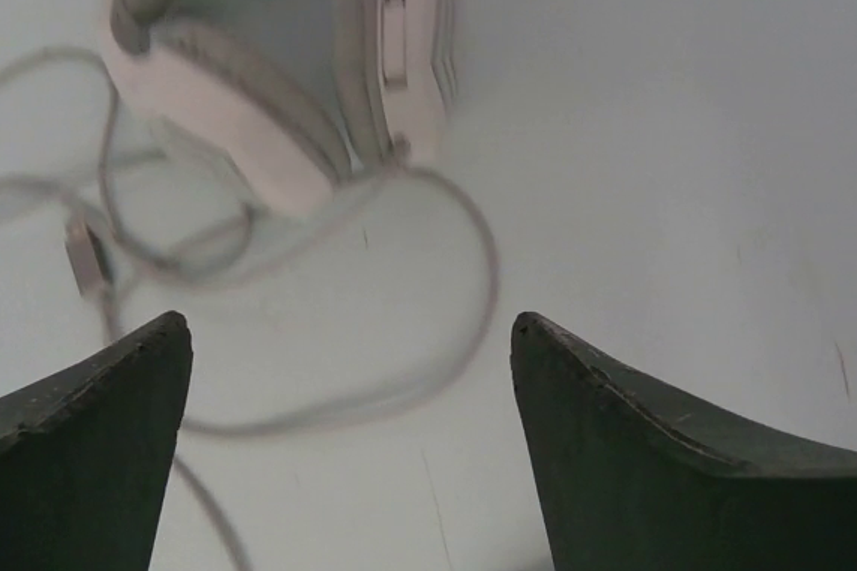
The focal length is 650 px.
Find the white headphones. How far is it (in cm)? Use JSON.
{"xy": [246, 126], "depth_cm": 26.7}
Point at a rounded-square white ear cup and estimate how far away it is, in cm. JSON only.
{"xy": [357, 48], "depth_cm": 27.3}
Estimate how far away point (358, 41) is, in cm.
27.2
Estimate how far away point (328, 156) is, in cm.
28.7
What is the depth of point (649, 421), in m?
0.08
